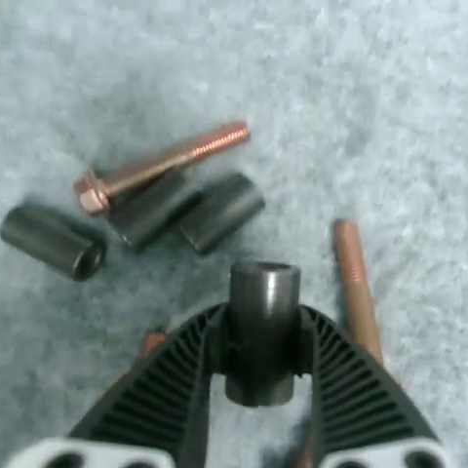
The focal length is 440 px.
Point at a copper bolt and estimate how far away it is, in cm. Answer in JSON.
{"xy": [161, 166], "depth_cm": 17.8}
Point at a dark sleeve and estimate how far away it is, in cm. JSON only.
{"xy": [264, 293], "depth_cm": 11.6}
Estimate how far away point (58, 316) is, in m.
0.17
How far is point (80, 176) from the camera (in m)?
0.18
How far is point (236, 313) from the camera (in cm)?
11.9
